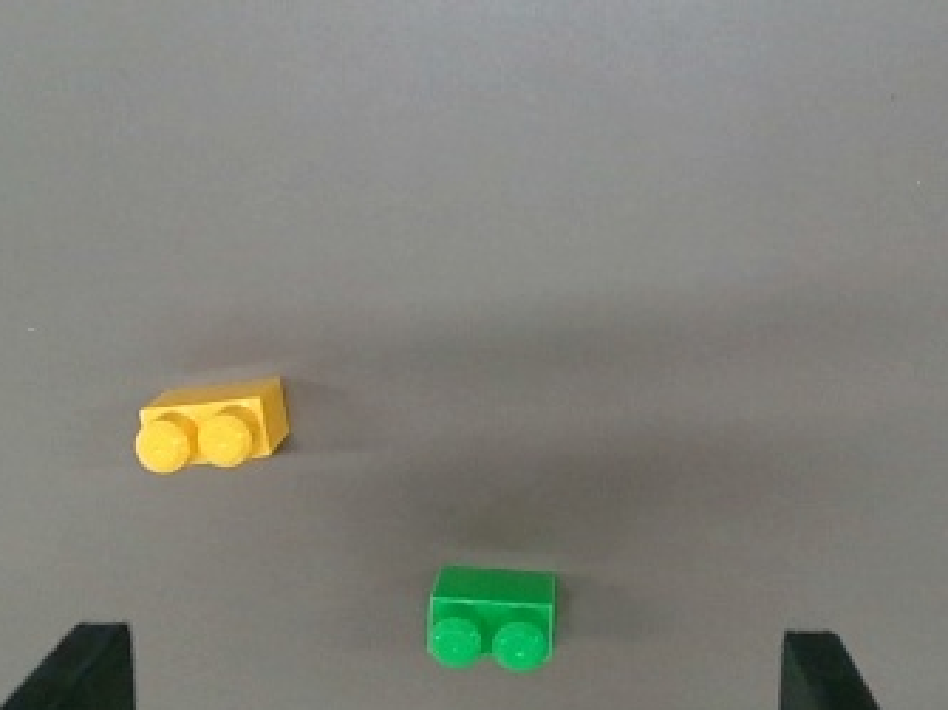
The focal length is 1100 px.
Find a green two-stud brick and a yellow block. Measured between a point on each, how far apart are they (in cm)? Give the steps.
Green two-stud brick: at (496, 615), depth: about 54.5 cm
Yellow block: at (224, 425), depth: about 52.3 cm
Offset across the image: about 16.2 cm
Depth offset = 54.5 - 52.3 = 2.2 cm
Distance = sqrt(offset across the image^2 + depth offset^2) = sqrt(16.2^2 + 2.2^2) = 16.3 cm
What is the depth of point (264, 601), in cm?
59.0
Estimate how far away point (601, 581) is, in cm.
58.2
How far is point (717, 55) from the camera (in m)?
0.541
